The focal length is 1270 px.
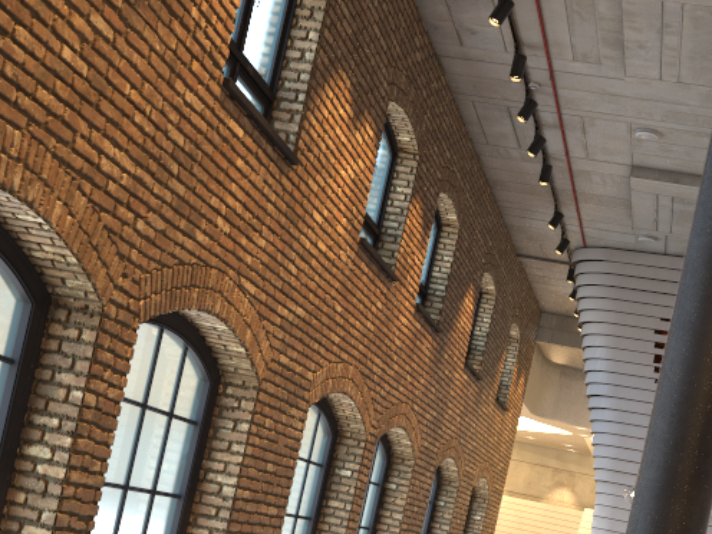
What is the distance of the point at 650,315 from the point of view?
19.0 metres

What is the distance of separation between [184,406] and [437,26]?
203 inches

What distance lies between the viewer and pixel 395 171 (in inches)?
531

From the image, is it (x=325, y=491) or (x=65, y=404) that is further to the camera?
(x=325, y=491)

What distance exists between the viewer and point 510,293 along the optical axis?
2114cm

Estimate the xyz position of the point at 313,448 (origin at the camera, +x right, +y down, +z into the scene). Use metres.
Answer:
(-0.43, 1.83, 12.75)

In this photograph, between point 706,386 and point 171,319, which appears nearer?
point 706,386

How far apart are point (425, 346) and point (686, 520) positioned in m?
9.48

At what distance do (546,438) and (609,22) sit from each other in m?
26.1

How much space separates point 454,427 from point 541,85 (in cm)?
628

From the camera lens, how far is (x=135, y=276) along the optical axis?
731 centimetres

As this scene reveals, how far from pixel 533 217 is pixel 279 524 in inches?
358

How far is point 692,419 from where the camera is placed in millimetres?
5977

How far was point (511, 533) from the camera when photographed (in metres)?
37.1

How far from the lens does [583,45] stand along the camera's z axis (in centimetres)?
1233

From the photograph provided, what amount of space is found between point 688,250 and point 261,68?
4198 millimetres

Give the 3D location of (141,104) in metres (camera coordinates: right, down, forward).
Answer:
(-1.16, -0.86, 7.09)

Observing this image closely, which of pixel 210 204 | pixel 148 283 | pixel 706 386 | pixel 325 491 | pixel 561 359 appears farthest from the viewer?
pixel 561 359

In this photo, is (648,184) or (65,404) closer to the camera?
(65,404)

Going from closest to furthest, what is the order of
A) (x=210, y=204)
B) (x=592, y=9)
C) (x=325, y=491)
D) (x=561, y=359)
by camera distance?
(x=210, y=204) < (x=592, y=9) < (x=325, y=491) < (x=561, y=359)

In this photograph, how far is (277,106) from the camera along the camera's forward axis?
975cm

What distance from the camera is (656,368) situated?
1886cm

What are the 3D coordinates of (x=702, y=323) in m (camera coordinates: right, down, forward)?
(1.66, 0.27, 6.08)
